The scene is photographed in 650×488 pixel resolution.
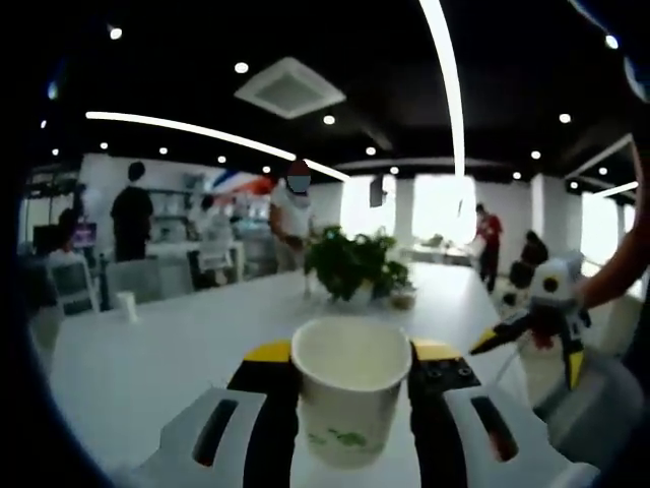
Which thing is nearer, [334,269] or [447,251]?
[334,269]

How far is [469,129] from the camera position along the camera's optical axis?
276.6 cm

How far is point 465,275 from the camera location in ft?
4.580

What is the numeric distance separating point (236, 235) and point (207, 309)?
8.230 ft

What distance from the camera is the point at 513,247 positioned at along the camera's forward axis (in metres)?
3.918

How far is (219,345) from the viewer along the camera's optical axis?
1.452 feet

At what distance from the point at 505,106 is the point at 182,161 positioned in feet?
19.436

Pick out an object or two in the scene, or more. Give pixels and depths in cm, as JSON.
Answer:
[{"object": "white paper cup", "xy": [350, 394], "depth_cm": 7.2}, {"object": "potted plant", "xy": [350, 264], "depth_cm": 69.2}]

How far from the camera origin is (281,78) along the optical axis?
4.889 feet

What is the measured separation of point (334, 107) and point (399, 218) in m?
3.262

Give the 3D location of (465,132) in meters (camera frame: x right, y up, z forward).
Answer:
(2.022, 1.999, 2.899)

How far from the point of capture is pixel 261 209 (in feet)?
16.788

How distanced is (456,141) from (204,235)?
152.21 inches

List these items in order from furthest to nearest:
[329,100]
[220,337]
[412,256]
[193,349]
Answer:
[412,256] > [329,100] > [220,337] > [193,349]

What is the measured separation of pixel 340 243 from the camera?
710 mm

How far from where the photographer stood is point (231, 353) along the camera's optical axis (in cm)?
42.1

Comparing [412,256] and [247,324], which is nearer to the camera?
[247,324]

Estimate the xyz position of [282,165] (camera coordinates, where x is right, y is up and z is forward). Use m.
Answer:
(-1.745, 2.293, 5.379)
